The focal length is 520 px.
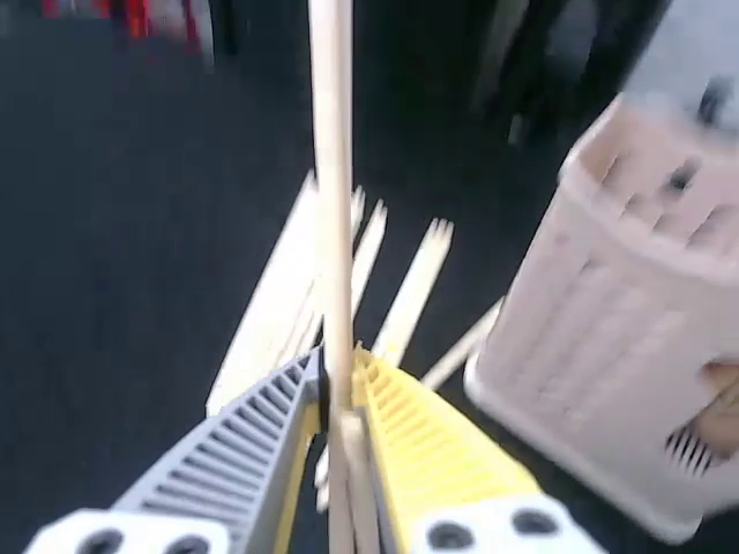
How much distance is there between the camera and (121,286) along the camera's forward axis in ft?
1.161

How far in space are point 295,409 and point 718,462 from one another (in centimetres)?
22.8

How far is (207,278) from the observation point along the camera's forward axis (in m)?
0.364

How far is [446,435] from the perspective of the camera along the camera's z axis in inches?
3.81

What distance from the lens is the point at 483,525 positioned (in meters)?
0.073

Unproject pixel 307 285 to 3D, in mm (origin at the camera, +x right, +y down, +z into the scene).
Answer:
(-34, 11, 367)

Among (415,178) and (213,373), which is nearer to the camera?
(213,373)

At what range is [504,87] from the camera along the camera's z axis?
656 millimetres

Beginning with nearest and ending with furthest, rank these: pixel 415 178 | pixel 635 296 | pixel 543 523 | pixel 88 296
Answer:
pixel 543 523
pixel 635 296
pixel 88 296
pixel 415 178

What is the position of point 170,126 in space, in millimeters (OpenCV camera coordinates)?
(-164, -126, 462)

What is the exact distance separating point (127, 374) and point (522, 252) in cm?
28.9

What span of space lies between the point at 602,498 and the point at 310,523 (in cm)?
16.1

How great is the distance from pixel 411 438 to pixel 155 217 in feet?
1.134

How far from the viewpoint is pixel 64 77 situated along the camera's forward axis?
493 mm

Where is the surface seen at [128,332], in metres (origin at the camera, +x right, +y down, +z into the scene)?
(-0.144, 0.040, 0.333)

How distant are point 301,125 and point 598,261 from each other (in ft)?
1.083

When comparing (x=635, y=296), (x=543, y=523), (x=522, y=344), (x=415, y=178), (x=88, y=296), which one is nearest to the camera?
(x=543, y=523)

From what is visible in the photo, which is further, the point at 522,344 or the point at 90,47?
the point at 90,47

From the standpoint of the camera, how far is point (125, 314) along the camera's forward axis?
0.341m

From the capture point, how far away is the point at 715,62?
129.7cm

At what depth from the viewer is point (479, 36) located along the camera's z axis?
58.3 cm

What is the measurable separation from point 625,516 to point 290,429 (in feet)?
0.873

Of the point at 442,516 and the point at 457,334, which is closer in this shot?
the point at 442,516
